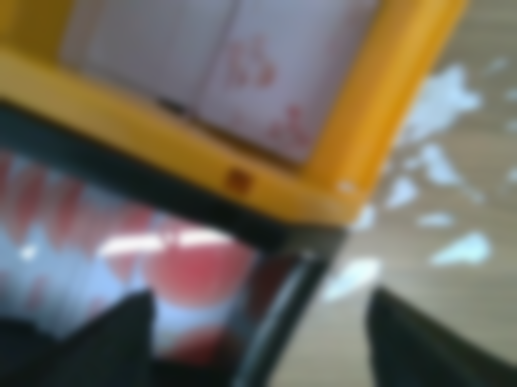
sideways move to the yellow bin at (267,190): right by 0.2 centimeters
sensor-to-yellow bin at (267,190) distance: 8.4 centimeters
